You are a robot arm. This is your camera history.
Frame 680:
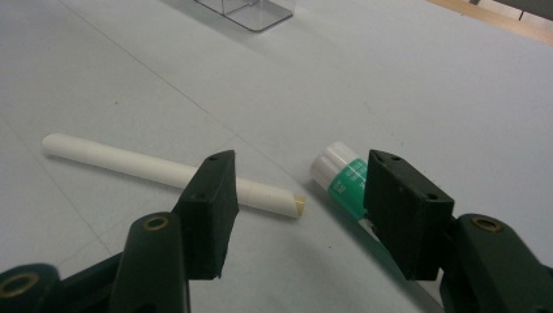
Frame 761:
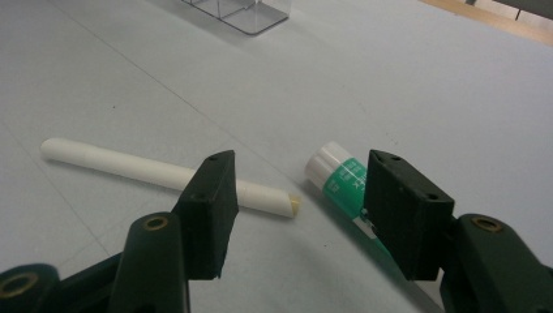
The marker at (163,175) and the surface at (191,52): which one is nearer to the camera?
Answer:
marker at (163,175)
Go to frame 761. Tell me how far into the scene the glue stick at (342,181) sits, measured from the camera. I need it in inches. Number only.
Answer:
5.5
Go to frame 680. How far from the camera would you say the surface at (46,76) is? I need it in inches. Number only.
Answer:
8.0
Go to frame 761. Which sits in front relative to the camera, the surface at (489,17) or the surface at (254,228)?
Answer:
surface at (254,228)
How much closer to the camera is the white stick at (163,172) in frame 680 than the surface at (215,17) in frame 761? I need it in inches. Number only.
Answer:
5.1
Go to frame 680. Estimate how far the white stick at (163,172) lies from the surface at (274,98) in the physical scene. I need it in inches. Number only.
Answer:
3.7
